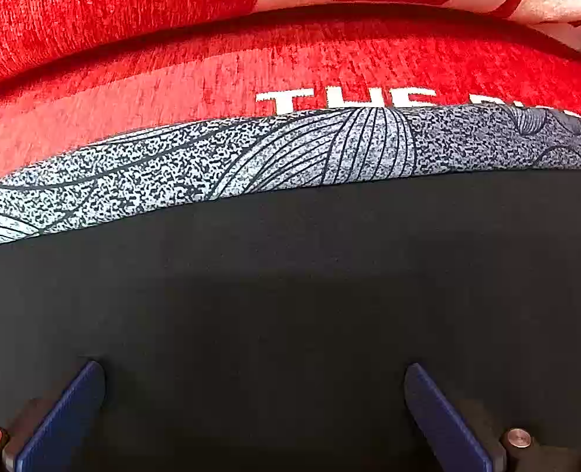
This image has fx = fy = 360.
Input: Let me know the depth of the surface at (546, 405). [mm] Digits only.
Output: 106
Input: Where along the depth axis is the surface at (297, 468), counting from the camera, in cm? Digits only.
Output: 10.2
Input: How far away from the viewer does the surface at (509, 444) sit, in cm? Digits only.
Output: 6.6
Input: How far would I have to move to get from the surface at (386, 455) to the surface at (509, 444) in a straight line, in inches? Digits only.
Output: 1.9
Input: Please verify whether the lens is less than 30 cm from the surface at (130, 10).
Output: Yes.
